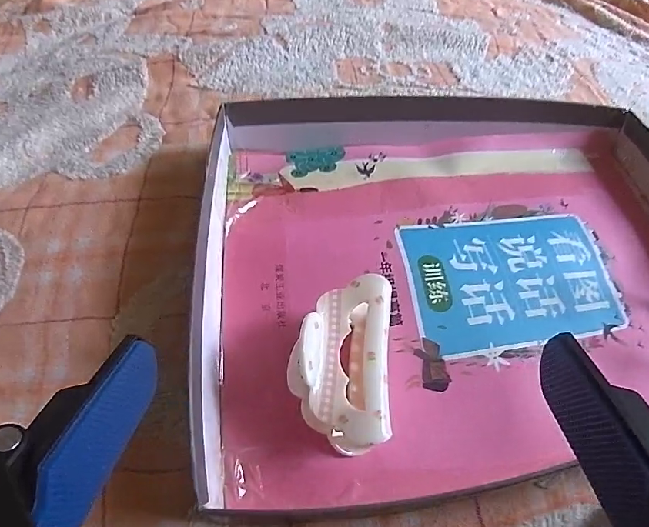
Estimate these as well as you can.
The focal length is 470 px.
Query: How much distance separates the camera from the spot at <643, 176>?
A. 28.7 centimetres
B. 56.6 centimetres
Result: A
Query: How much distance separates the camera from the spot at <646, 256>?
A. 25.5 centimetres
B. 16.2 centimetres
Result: A
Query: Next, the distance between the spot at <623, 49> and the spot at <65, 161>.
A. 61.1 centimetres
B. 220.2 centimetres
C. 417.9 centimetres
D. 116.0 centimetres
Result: A
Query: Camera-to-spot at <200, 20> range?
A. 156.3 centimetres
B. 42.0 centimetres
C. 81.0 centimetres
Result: B
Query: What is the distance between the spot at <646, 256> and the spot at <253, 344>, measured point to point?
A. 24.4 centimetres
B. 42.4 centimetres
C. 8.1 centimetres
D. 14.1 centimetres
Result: A
